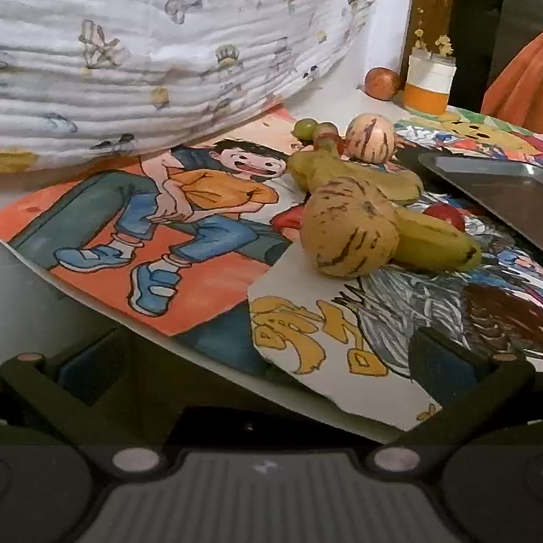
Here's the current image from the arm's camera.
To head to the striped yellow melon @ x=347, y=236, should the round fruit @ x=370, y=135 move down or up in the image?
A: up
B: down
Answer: B: down
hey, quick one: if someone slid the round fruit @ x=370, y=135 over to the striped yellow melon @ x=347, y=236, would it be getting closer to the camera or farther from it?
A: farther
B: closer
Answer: B: closer
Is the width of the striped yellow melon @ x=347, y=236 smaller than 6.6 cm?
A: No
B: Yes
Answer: B: Yes
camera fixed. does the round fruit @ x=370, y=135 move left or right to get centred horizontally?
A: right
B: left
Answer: B: left
